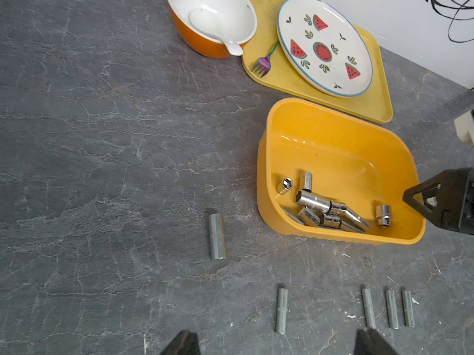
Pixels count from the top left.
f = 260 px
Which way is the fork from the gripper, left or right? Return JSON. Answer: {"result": "left"}
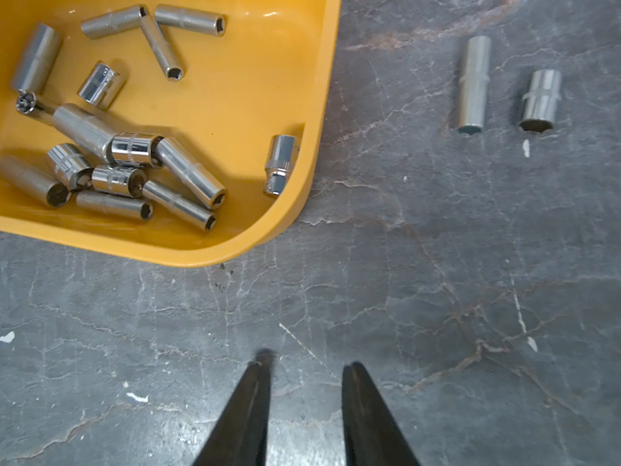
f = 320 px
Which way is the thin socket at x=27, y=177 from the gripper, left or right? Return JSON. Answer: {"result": "left"}
